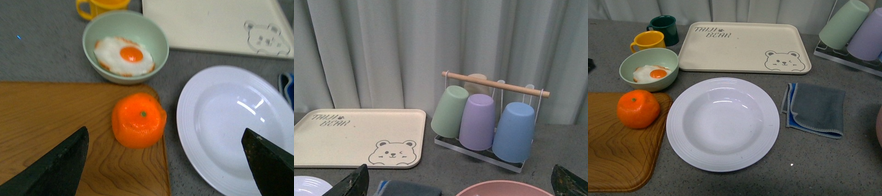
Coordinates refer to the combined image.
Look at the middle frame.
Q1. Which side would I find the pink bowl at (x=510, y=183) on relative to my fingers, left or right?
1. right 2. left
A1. 1

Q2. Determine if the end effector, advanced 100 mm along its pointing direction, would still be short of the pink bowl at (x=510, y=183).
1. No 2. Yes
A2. 2

